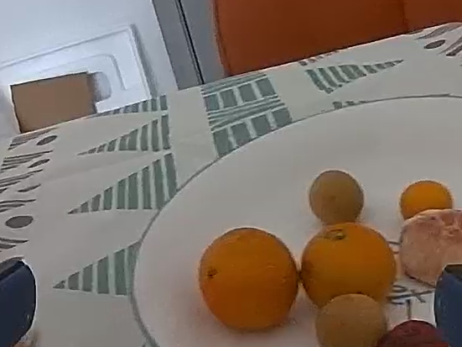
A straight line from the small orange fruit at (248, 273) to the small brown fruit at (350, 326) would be 4.5 centimetres long.
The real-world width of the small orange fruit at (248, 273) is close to 3.8 centimetres.
